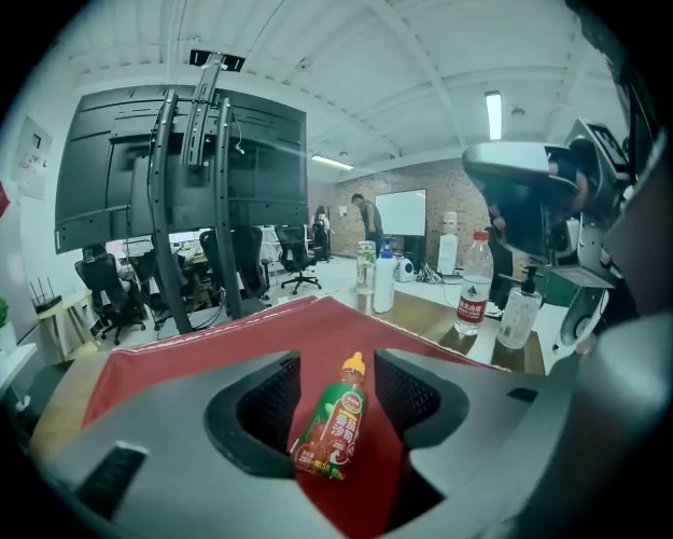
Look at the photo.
Which of point 302,287 or point 400,199 is the shorter distance from the camera? Tell me briefly. Point 302,287 is nearer.
What distance is point 238,315 from the camera at? Tell me briefly. Looks like 0.58 metres.
What is the depth value of point 351,346? Tell me briefly. It's about 0.30 metres away.
Is point 335,125 in front of point 220,220, as seen from the camera? True or false? false
Say the depth of point 377,181. Tell me briefly. About 4.35 metres.
